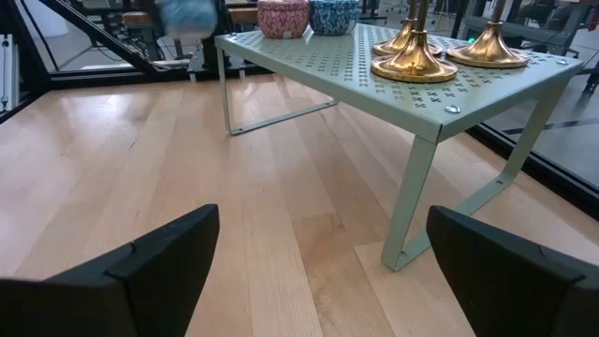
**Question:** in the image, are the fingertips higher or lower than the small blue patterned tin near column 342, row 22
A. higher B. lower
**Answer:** B.

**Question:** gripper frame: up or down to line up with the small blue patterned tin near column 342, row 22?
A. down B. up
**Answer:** B.

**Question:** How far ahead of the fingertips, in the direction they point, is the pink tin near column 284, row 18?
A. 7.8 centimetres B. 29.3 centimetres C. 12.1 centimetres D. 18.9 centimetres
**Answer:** B.

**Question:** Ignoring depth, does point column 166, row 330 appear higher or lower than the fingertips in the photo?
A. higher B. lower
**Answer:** B.

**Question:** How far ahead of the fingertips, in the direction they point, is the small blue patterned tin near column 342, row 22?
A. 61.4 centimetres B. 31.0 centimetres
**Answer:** B.

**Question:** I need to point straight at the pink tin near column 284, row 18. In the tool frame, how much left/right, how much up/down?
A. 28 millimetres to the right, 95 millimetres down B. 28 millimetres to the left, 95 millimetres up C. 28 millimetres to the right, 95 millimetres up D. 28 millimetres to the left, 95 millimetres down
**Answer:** B.

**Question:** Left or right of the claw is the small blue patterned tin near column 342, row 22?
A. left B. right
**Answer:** B.

